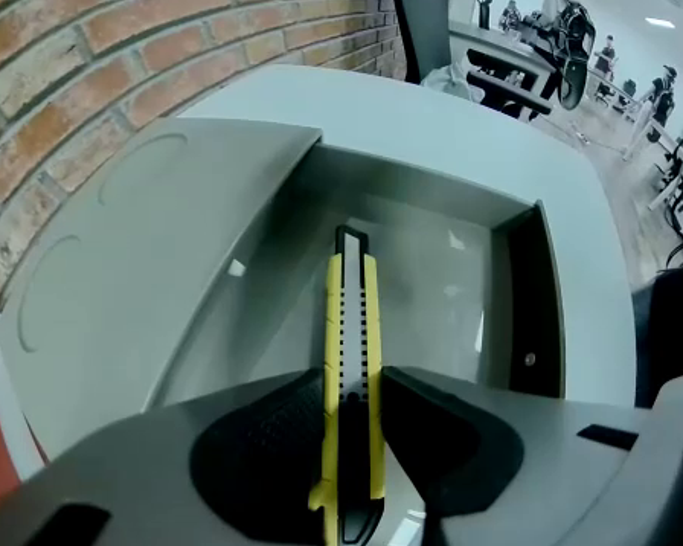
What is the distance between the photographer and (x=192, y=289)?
8.3cm

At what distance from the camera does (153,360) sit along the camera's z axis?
7.0 cm

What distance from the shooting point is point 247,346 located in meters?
0.119

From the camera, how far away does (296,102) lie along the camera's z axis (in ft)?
0.806

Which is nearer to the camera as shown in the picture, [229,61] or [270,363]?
[270,363]

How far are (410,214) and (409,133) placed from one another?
115mm

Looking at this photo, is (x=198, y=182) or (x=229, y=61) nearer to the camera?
(x=198, y=182)

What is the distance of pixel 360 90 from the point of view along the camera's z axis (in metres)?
0.263

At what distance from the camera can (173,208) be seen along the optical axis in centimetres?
10.3

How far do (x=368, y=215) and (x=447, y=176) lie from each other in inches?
2.36

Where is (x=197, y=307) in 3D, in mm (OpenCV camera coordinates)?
(-55, 14, 80)

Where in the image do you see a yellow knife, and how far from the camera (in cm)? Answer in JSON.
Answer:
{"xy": [349, 304], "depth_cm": 11.3}

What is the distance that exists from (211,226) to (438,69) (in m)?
0.854

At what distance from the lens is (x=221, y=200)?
0.343 feet

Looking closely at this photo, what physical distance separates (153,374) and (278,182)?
0.330 feet

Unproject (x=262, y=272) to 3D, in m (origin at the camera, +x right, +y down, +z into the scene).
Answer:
(-0.049, 0.000, 0.139)

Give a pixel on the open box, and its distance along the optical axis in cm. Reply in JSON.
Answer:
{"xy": [540, 304], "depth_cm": 10.2}

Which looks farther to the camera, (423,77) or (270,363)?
(423,77)

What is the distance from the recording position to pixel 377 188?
156mm
